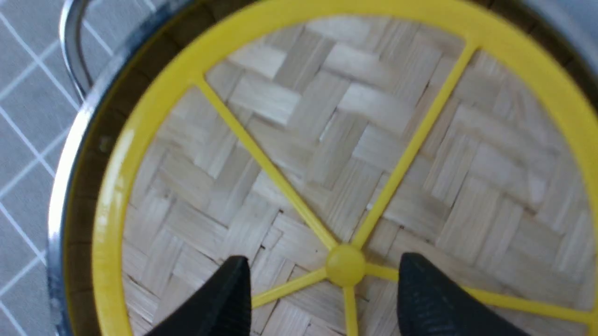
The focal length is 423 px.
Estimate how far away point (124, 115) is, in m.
0.22
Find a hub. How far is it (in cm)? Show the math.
Location: (345, 264)
Edge pixels: (334, 281), (356, 251)
Span in the image = sqrt((356 - 334)^2 + (281 - 251)^2) = 37 px
True span: about 1.6 cm
Depth = focal length * true span / span in the image = 423 * 1.6 / 37 = 18.3 cm
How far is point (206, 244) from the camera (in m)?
0.20
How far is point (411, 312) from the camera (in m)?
0.10
